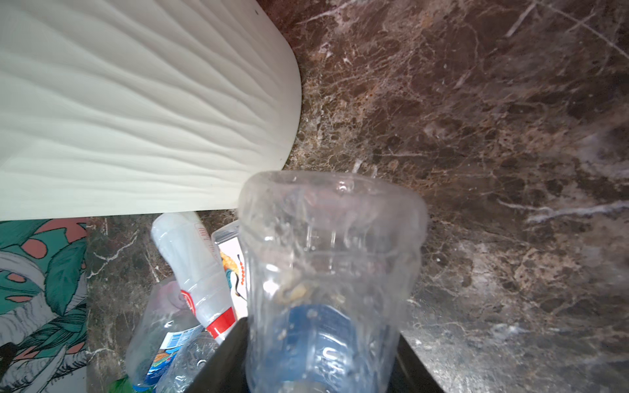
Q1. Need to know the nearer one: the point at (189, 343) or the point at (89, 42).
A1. point at (89, 42)

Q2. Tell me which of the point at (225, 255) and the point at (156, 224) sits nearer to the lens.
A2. point at (225, 255)

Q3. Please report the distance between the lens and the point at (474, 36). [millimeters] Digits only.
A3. 161

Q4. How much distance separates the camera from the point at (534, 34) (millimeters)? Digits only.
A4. 144

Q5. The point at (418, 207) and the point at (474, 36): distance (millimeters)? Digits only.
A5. 123

